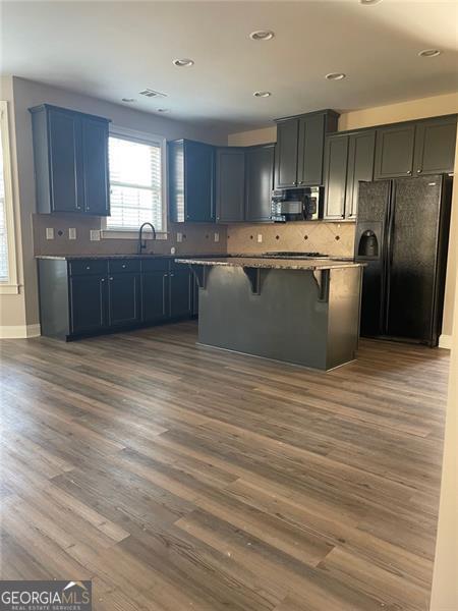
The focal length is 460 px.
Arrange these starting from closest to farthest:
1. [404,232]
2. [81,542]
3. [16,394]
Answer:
[81,542]
[16,394]
[404,232]

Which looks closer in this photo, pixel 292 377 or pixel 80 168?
pixel 292 377

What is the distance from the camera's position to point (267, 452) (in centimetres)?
245

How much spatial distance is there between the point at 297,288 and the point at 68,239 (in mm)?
3074

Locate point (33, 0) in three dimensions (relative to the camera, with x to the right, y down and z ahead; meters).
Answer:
(-1.41, -2.20, 3.28)

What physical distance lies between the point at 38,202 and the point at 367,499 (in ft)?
15.6

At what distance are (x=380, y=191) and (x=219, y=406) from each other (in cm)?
338

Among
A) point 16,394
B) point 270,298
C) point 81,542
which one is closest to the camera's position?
point 81,542

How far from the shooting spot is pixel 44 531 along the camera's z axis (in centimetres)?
177

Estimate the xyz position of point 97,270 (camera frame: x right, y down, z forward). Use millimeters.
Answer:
(-1509, -402, 5215)

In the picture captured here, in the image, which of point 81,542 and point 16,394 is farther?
point 16,394

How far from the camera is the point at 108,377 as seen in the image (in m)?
3.78

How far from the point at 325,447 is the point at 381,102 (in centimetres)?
468

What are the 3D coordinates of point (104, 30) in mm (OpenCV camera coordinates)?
(-1018, -2248, 3719)

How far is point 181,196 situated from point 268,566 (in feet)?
18.8

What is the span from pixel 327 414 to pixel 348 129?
436cm

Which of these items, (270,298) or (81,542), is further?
(270,298)

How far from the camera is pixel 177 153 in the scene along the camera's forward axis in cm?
666

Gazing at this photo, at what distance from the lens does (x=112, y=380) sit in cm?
370

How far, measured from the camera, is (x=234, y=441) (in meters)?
2.58

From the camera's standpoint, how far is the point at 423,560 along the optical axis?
64.1 inches

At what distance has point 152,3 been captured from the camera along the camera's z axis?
3.30 m

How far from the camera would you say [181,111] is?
6207 millimetres
